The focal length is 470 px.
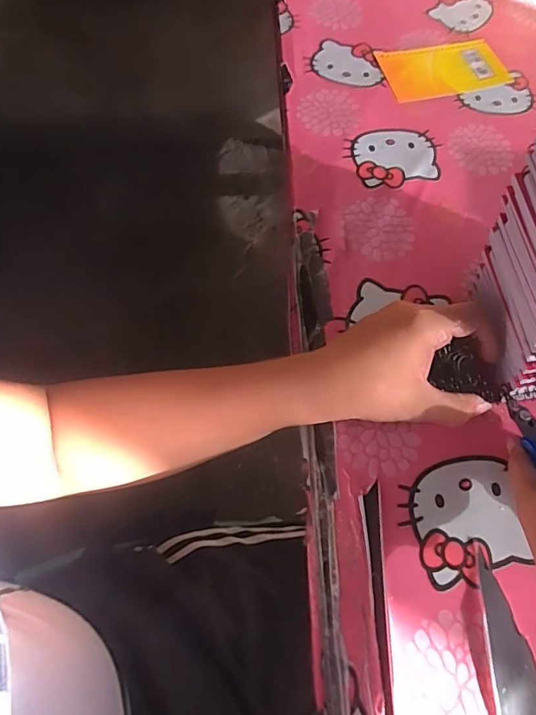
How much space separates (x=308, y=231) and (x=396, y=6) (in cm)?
36.0

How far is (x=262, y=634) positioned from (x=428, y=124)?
1.644ft

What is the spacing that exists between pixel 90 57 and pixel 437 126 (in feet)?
4.64

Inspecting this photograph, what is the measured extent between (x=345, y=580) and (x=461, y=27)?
58.7 centimetres

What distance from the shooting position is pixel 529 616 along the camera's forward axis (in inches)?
9.90

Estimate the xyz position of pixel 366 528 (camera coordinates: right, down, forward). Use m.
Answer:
(0.065, 0.104, 0.284)

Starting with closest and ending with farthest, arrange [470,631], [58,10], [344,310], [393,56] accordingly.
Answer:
[470,631], [344,310], [393,56], [58,10]

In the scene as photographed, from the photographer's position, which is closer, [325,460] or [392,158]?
[325,460]

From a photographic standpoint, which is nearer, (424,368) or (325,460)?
(424,368)

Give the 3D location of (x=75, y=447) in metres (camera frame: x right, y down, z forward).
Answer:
(-0.115, 0.057, 0.342)

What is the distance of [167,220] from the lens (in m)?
1.64

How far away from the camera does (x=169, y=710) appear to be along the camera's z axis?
1.132ft

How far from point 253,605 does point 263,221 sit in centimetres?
128.5

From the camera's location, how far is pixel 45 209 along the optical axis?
1.63 meters

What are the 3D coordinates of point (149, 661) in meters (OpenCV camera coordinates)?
(-0.073, 0.210, 0.361)

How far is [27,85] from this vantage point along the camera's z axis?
5.183 ft

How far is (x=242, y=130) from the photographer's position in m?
1.69

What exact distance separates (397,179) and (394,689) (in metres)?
0.38

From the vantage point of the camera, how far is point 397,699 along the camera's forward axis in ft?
0.81

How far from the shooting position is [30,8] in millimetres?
1382

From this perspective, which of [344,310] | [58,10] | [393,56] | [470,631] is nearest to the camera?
[470,631]

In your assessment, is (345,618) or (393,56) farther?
(393,56)

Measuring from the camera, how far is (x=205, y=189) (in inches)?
64.38
